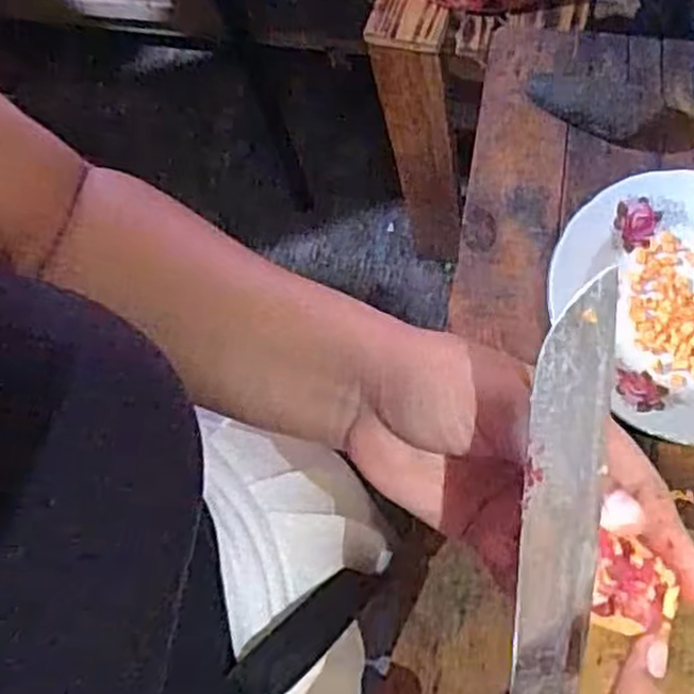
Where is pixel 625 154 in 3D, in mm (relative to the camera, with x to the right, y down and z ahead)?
(250, -171, 638)

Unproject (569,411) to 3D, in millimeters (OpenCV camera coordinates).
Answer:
(64, 18, 215)

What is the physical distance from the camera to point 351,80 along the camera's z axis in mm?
1545

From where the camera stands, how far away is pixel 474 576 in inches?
21.74

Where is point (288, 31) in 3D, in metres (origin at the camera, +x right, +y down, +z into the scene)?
(-0.110, -0.629, 1.501)

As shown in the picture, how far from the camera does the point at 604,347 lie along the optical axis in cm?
21.2

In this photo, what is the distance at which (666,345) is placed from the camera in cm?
56.8

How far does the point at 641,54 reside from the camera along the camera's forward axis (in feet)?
2.215

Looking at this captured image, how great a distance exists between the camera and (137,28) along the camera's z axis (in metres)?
1.583

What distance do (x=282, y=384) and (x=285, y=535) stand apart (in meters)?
0.142

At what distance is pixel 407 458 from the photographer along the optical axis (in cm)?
29.2

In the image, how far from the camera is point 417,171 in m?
1.149

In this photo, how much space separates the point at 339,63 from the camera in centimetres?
151.5
